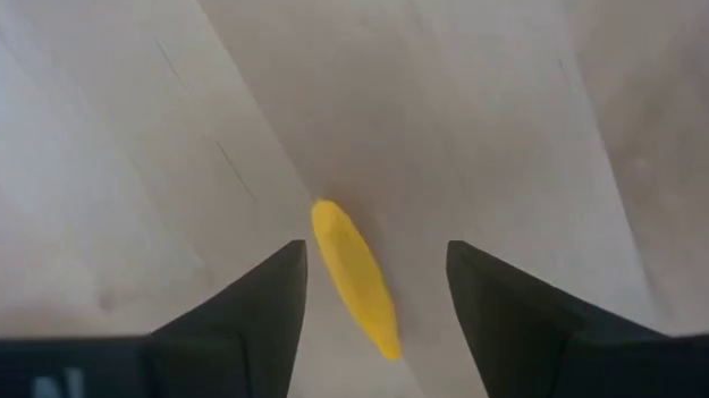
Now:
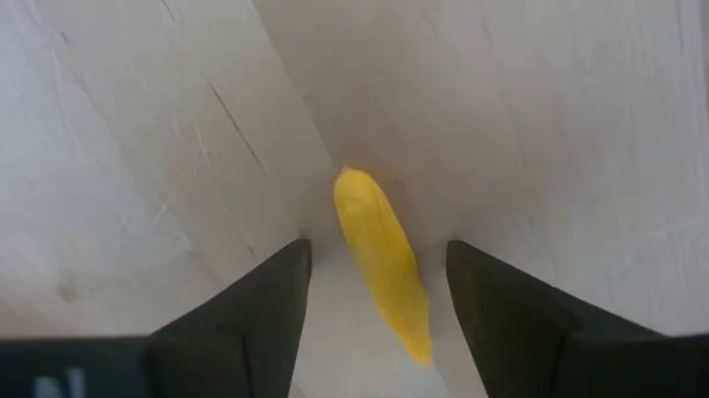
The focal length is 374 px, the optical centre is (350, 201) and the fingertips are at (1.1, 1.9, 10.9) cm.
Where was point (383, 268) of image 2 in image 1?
[353, 278]
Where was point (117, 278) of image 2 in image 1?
[143, 291]
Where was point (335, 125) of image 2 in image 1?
[311, 164]
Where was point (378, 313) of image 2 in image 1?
[351, 318]
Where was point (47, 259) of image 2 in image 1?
[86, 275]
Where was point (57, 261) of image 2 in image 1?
[93, 277]
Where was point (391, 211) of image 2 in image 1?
[357, 232]
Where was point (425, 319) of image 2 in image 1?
[393, 322]
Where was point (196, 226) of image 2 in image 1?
[207, 249]
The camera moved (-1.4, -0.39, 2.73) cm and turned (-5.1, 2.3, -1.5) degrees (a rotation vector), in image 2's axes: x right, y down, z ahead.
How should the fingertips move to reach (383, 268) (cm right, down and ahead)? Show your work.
Match in image 1: (353, 278)
Lens distortion: small
Corrected for the turn = (353, 278) rotated by (5.1, -2.3, 1.5) degrees = (336, 244)
Shift in x = 336 − 383 = -47 px
Pixels from centre = 336 − 350 = -14 px
Depth = (focal length × move right − pixels from centre × move ahead) / shift = (374 × (-1.4) − (-14) × 2.73) / (-47) = (-523.6 − (-38.22)) / (-47) = -485.38 / (-47) = 10.3 cm
Right of the camera = (x − centre x) × depth / focal length = (383 − 350) × 10.3 / 374 = 0.9 cm
Down from the camera = (y − centre y) × depth / focal length = (268 − 201) × 10.3 / 374 = 1.8 cm
Offset = (right, down, depth) − fingertips = (0.9, 1.8, 10.3) − (1.1, 1.9, 10.9) = (-0.2, -0.1, -0.6) cm
Between the fingers? yes
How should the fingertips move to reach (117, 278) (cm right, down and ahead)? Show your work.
Match in image 1: (143, 291)
Lens distortion: small
Corrected for the turn = (143, 291) rotated by (5.1, -2.3, 1.5) degrees = (125, 252)
Shift in y = 252 − 278 = -26 px
Pixels from centre = 252 − 201 = 51 px
Depth = (focal length × move down − pixels from centre × move ahead) / shift = (374 × (-0.39) − 51 × 2.73) / (-26) = (-145.86 − 139.23) / (-26) = -285.09 / (-26) = 11.0 cm
Right of the camera ≈ -7.0 cm
Down from the camera ≈ 2.3 cm
Offset = (right, down, depth) − fingertips = (-7.0, 2.3, 11.0) − (1.1, 1.9, 10.9) = (-8.1, 0.4, 0.1) cm
Between the fingers? no
